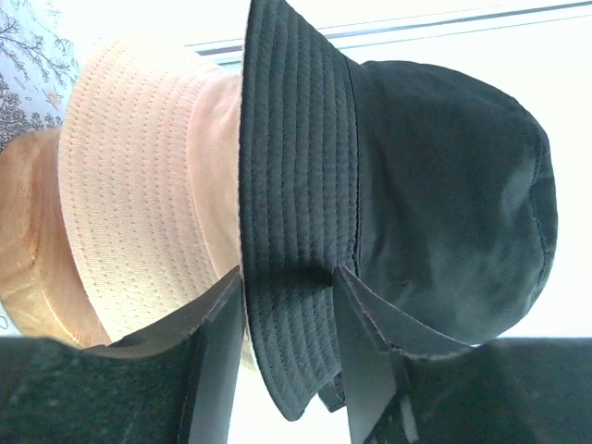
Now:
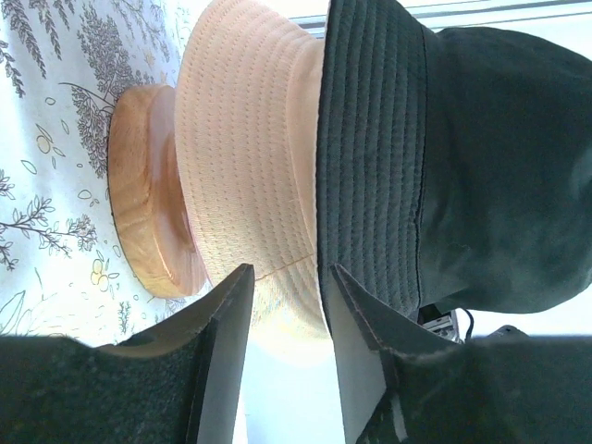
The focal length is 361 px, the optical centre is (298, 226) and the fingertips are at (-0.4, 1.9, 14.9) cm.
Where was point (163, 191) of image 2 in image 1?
[57, 250]
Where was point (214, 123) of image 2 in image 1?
[106, 168]
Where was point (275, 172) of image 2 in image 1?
[176, 216]
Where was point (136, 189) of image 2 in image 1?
[19, 252]
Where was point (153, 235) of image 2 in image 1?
[44, 300]
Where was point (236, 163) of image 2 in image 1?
[132, 209]
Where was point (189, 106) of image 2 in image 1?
[75, 151]
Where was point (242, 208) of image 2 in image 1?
[142, 257]
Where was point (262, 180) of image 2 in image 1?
[162, 226]
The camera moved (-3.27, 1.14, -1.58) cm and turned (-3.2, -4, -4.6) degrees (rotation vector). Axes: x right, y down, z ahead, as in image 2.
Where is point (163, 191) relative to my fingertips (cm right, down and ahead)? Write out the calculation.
Match in image 1: (57, 250)
Lens distortion: small
With the camera's turn undone = (57, 250) rotated by (3.2, 4, 4.6) degrees = (92, 212)
Disparity in x = 92 − 163 = -71 px
Pixels from centre = 92 − 298 = -206 px
Depth = (focal length × move right − pixels from centre × move ahead) ÷ disparity = (361 × (-3.27) − (-206) × (-1.58)) ÷ (-71) = (-1180.47 − 325.48) ÷ (-71) = -1505.95 ÷ (-71) = 21.2 cm
Right of the camera = (x − centre x) × depth ÷ focal length = (163 − 298) × 21.2 ÷ 361 = -7.9 cm
Down from the camera = (y − centre y) × depth ÷ focal length = (191 − 226) × 21.2 ÷ 361 = -2.1 cm
From the fingertips = (right, down, depth) − fingertips = (-7.9, -2.1, 21.2) − (-0.4, 1.9, 14.9) = (-7.5, -4.0, 6.3) cm
Between the fingers? no
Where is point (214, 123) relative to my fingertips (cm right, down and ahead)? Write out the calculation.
Match in image 1: (106, 168)
Lens distortion: small
With the camera's turn undone = (106, 168) rotated by (3.2, 4, 4.6) degrees = (141, 135)
Disparity in x = 141 − 214 = -73 px
Pixels from centre = 141 − 298 = -157 px
Depth = (focal length × move right − pixels from centre × move ahead) ÷ disparity = (361 × (-3.27) − (-157) × (-1.58)) ÷ (-73) = (-1180.47 − 248.06) ÷ (-73) = -1428.53 ÷ (-73) = 19.6 cm
Right of the camera = (x − centre x) × depth ÷ focal length = (214 − 298) × 19.6 ÷ 361 = -4.6 cm
Down from the camera = (y − centre y) × depth ÷ focal length = (123 − 226) × 19.6 ÷ 361 = -5.6 cm
From the fingertips = (right, down, depth) − fingertips = (-4.6, -5.6, 19.6) − (-0.4, 1.9, 14.9) = (-4.2, -7.5, 4.7) cm
Between the fingers? no
